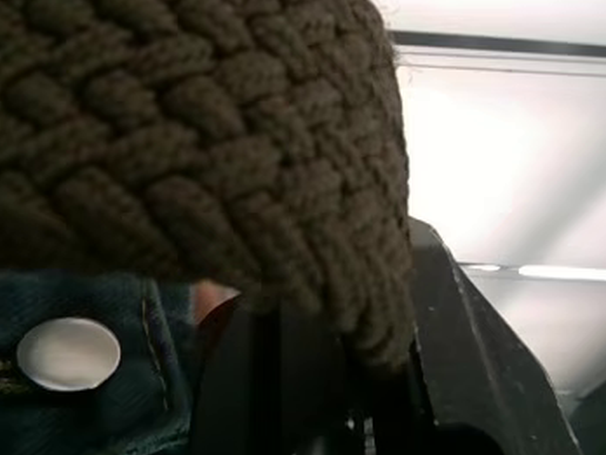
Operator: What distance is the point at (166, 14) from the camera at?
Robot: 5.9 centimeters
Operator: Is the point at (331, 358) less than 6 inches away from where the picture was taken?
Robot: yep
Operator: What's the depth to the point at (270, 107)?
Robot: 5.9 centimeters
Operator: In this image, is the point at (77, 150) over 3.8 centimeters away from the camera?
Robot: yep
